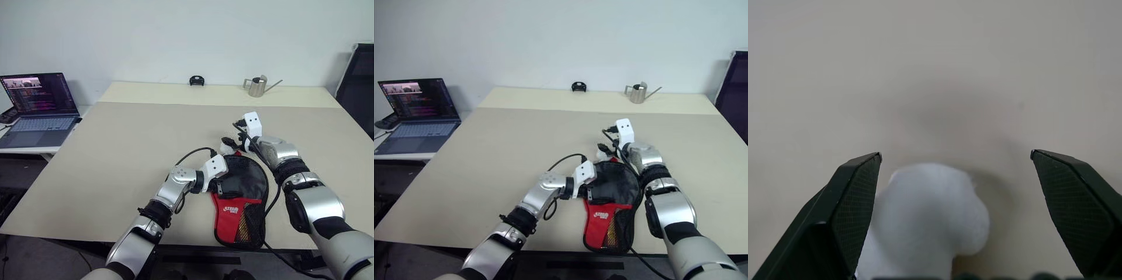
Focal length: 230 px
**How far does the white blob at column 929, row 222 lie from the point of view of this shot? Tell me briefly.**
Approximately 98 millimetres.

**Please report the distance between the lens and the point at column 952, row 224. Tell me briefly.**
109 millimetres, roughly.

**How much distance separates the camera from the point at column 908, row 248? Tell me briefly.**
It's 91 millimetres away.

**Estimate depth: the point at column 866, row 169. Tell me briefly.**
I'd say 85 millimetres.

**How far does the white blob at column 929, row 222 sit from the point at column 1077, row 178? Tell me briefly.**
approx 58 millimetres

